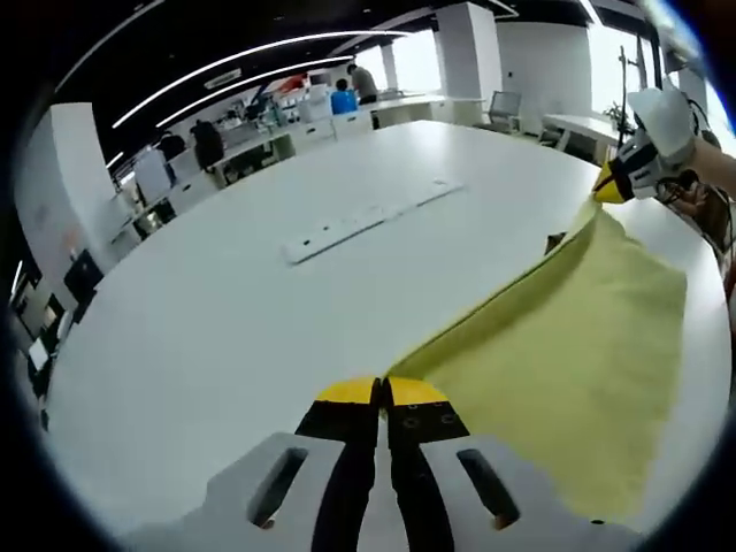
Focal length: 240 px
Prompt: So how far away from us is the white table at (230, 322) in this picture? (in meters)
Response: 0.224m

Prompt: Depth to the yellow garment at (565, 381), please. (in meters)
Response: 0.118m

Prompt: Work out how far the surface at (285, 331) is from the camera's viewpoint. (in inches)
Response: 8.1in

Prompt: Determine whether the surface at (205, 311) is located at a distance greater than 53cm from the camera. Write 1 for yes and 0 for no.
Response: 0

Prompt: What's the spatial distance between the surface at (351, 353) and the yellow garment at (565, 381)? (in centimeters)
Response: 16.2cm

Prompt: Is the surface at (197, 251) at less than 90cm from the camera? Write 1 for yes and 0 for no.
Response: 1

